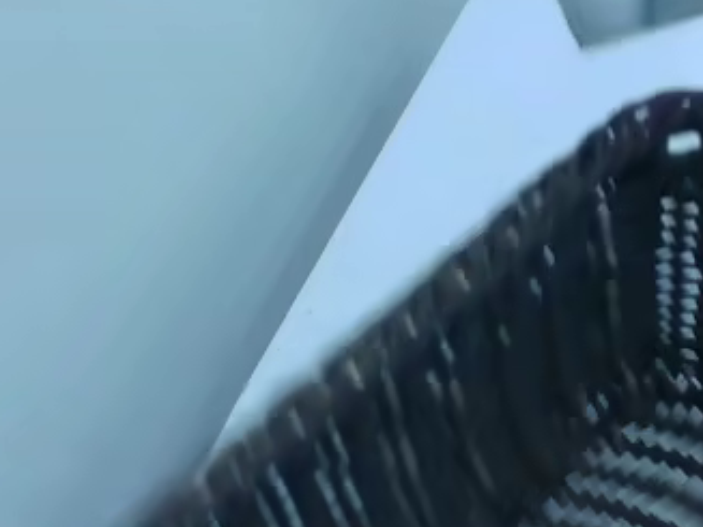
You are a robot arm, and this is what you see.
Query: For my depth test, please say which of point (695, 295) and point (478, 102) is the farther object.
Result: Point (478, 102).
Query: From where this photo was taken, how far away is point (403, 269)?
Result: 789mm.
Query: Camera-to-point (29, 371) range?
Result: 691mm.
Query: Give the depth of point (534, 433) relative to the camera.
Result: 586mm.
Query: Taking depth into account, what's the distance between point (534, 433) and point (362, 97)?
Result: 368mm.
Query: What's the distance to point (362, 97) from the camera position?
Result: 894mm.
